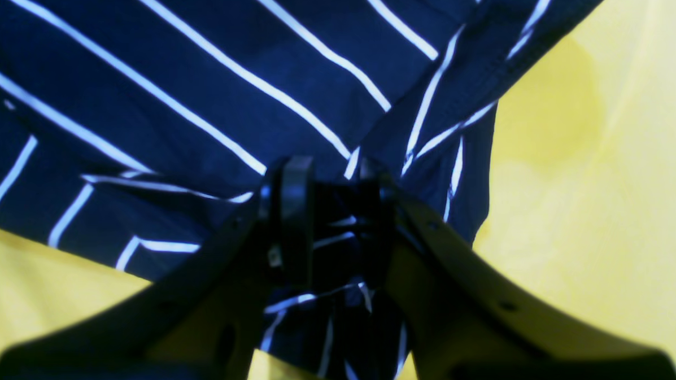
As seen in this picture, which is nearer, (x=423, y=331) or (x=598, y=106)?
(x=423, y=331)

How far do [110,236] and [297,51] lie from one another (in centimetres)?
11.3

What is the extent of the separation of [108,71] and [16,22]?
0.119 ft

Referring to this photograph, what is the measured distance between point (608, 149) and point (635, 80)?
0.04 meters

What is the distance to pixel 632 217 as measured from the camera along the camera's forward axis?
7.75 inches

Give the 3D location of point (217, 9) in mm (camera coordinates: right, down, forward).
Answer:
(-51, -77, 130)

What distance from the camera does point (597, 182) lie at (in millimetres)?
189

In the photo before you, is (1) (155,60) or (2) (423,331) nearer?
(2) (423,331)

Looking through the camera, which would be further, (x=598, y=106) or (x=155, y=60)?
(x=598, y=106)

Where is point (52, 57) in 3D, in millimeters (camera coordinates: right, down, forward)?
(-115, -54, 121)

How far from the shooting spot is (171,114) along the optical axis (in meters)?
0.13

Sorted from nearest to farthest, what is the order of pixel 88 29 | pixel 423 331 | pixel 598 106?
1. pixel 423 331
2. pixel 88 29
3. pixel 598 106

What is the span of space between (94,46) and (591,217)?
27.5 cm

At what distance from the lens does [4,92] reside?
11.9 centimetres

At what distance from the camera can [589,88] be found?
0.18 meters

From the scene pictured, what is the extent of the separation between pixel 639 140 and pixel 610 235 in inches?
2.40

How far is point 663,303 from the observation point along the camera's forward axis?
0.686 feet

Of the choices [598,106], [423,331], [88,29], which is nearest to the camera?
[423,331]

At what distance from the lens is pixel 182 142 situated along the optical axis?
13.3 centimetres

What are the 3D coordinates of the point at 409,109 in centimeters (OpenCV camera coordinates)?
(3.2, -3.6, 13.9)

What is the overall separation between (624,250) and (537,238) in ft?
0.21

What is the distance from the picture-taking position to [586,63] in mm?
180

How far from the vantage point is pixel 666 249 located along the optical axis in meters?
0.20
